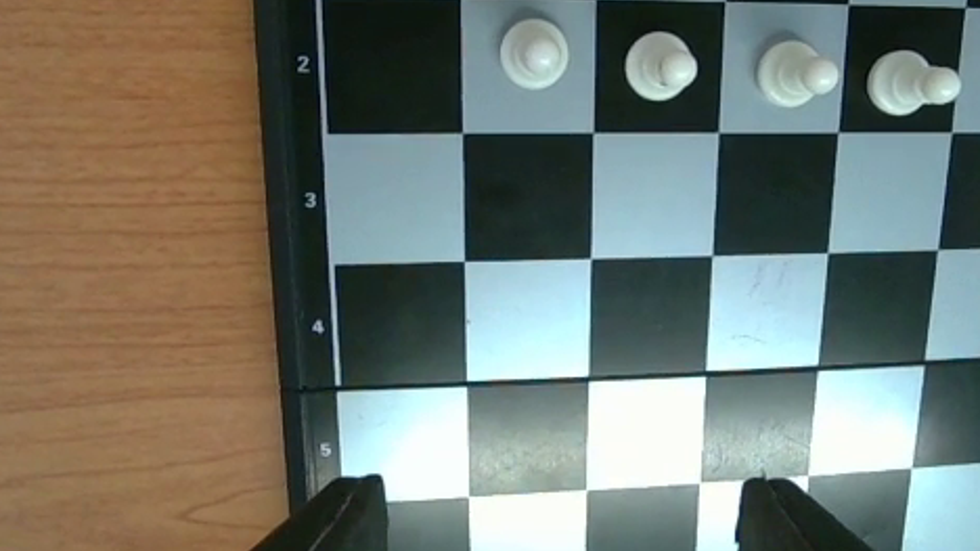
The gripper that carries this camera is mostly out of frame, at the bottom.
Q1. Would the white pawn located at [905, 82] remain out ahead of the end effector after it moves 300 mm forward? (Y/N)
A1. N.

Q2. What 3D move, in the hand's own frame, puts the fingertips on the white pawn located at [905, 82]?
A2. Right 8.2 cm, up 2.1 cm and forward 12.3 cm.

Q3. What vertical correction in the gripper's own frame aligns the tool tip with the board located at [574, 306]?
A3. Down 3.3 cm.

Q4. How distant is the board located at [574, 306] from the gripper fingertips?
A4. About 11.4 cm.

